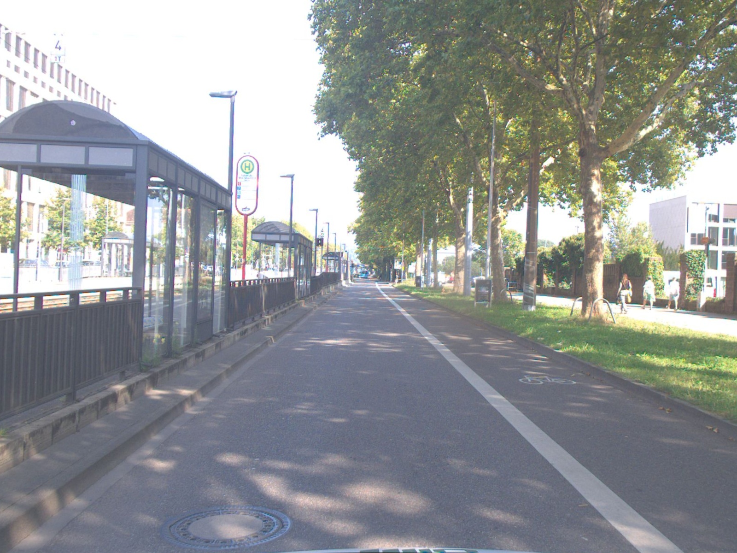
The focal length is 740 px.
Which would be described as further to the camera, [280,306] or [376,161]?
[376,161]

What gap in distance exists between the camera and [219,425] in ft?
24.7

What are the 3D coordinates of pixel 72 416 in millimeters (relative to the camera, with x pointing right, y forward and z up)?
(-2439, 6161, -1100)

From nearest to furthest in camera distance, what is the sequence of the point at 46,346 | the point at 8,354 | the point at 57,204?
the point at 8,354 → the point at 46,346 → the point at 57,204

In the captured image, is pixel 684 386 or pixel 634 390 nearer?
pixel 684 386

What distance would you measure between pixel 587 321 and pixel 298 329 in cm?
836

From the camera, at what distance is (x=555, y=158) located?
35.0m

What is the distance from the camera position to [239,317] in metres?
15.4

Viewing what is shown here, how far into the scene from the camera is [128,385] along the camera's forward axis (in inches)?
309

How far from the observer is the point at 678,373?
10.7m

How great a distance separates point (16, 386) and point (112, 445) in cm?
90

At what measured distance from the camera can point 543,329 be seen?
58.5ft

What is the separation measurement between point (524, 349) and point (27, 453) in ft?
36.9

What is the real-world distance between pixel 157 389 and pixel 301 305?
68.5 ft

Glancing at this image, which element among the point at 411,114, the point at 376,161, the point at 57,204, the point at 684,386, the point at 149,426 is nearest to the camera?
the point at 149,426

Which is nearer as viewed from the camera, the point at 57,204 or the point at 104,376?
the point at 104,376

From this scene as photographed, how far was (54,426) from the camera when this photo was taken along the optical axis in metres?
5.85

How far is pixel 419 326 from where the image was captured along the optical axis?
70.1 feet

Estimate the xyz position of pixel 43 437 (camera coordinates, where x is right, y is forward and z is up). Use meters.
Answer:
(-2.42, 5.59, -1.14)

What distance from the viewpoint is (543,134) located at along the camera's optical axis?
3142cm

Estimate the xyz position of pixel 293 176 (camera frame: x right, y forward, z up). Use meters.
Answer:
(-2.82, 28.17, 3.60)

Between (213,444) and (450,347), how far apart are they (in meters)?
9.11

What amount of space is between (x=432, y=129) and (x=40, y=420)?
28.0 metres
